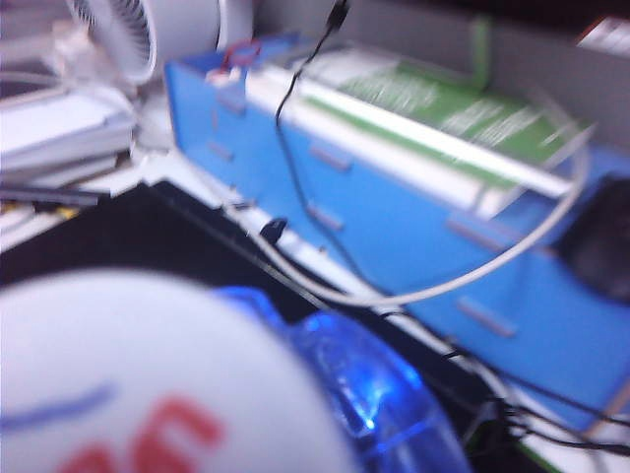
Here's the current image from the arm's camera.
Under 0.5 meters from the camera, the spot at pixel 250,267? Yes.
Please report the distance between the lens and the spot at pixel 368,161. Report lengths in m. I'd say 0.330 meters.
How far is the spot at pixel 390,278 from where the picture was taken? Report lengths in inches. Depth: 14.0 inches.
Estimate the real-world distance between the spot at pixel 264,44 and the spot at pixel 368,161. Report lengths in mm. Just about 267 millimeters.
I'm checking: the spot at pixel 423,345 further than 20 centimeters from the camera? Yes.
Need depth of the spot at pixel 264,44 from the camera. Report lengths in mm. About 516 millimeters.
